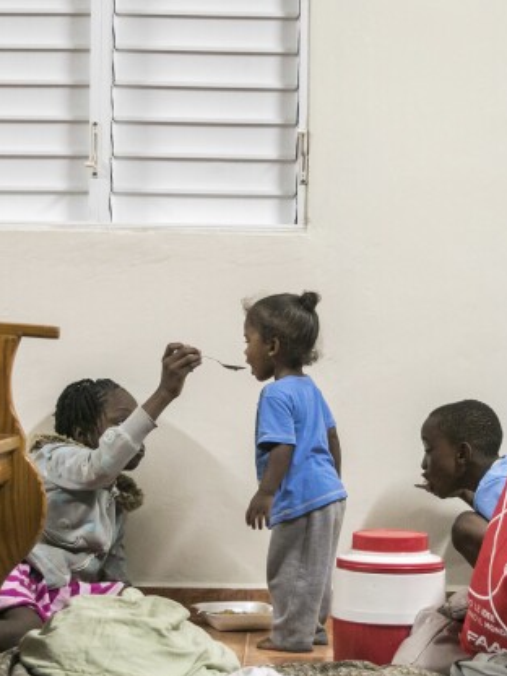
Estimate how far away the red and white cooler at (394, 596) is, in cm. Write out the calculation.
Edges: (387, 528), (387, 665)
Real size ~ 32.2 cm
Size in the image = 665 - 528 = 137 px
Focal length ~ 1320 px
Depth = focal length * real size / size in the image = 1320 * 32.2 / 137 = 310.2 cm
